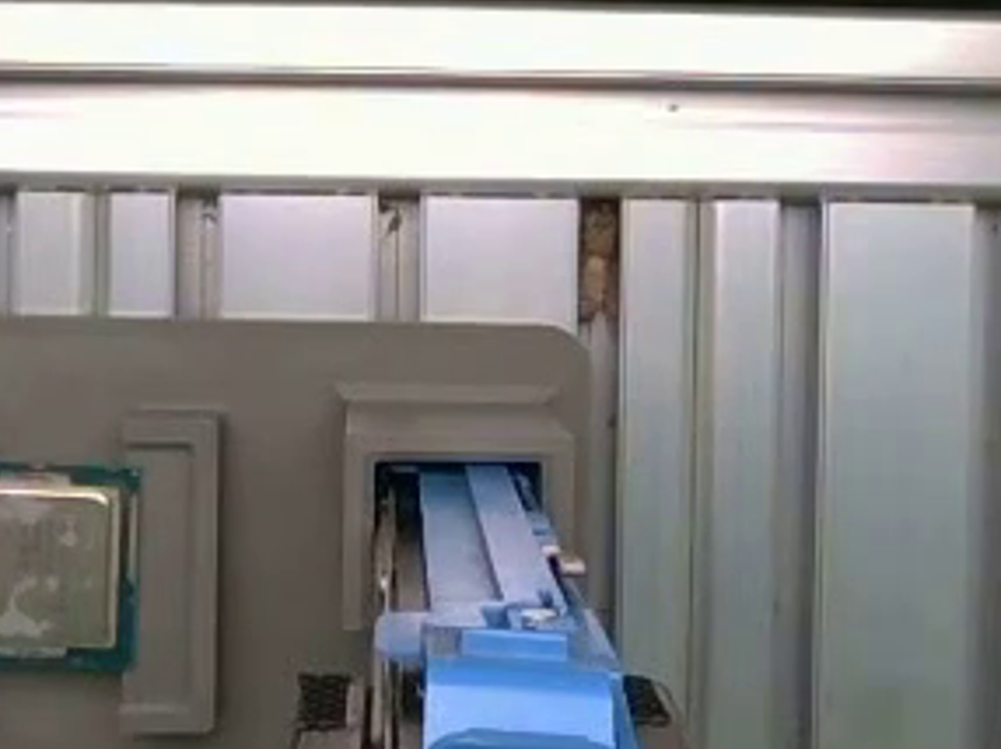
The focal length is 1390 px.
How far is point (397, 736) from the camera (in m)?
0.132
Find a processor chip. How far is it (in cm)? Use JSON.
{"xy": [36, 540], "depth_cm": 25.2}
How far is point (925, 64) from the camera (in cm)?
27.4
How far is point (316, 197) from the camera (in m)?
0.273
